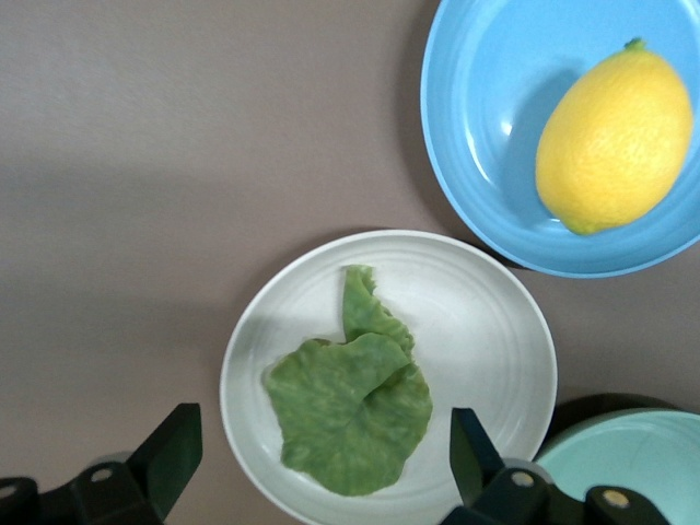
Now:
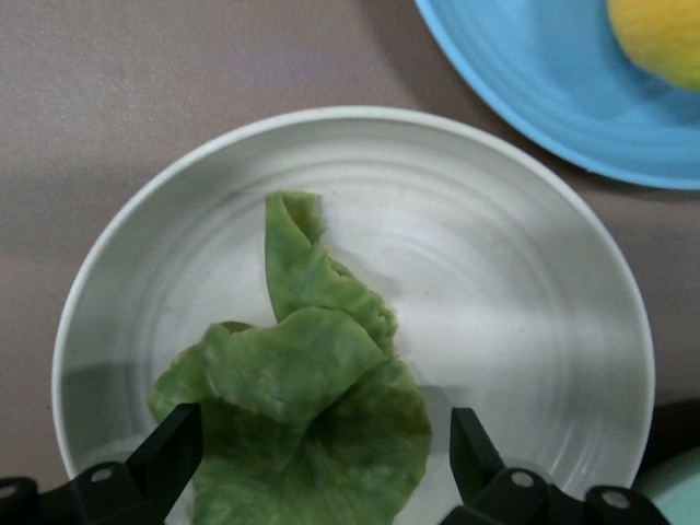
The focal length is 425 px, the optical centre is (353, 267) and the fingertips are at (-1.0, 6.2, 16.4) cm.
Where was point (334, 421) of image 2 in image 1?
[376, 398]
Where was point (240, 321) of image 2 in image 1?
[322, 338]
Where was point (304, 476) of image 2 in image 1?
[357, 430]
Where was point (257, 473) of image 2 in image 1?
[329, 427]
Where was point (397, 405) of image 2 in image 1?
[413, 389]
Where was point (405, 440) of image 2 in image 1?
[416, 411]
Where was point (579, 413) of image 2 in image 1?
[518, 398]
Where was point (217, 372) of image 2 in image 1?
[309, 368]
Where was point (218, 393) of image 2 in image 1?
[309, 380]
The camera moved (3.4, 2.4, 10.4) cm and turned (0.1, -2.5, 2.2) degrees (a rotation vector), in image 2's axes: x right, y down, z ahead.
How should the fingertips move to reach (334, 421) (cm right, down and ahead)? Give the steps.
In image 1: (376, 398)
Lens distortion: small
With the camera's turn undone = (376, 398) rotated by (-0.1, 2.5, -2.2) degrees = (400, 398)
Parallax in x = 400 - 334 = 66 px
Pixels from centre = 400 - 353 = 47 px
Depth = (focal length × move right - pixels from centre × move ahead) / parallax = (425 × 3.4 - 47 × 10.4) / 66 = (1445 - 488.8) / 66 = 956.2 / 66 = 14.5 cm
Right of the camera = (x - centre x) × depth / focal length = (334 - 353) × 14.5 / 425 = -0.6 cm
Down from the camera = (y - centre y) × depth / focal length = (421 - 267) × 14.5 / 425 = 5.3 cm
Offset = (right, down, depth) - fingertips = (-0.6, 5.3, 14.5) - (-1.0, 6.2, 16.4) = (0.4, -0.9, -1.9) cm
Would closing now pinch that exact spot? maybe
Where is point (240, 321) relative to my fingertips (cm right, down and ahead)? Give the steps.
In image 1: (322, 338)
Lens distortion: small
With the camera's turn undone = (322, 338) rotated by (-0.1, 2.5, -2.2) degrees = (343, 339)
Parallax in x = 343 - 240 = 103 px
Pixels from centre = 343 - 353 = -10 px
Depth = (focal length × move right - pixels from centre × move ahead) / parallax = (425 × 3.4 - (-10) × 10.4) / 103 = (1445 - (-104)) / 103 = 1549 / 103 = 15.0 cm
Right of the camera = (x - centre x) × depth / focal length = (240 - 353) × 15.0 / 425 = -4.0 cm
Down from the camera = (y - centre y) × depth / focal length = (321 - 267) × 15.0 / 425 = 1.9 cm
Offset = (right, down, depth) - fingertips = (-4.0, 1.9, 15.0) - (-1.0, 6.2, 16.4) = (-3.0, -4.3, -1.4) cm
Would closing now pinch that exact spot? no
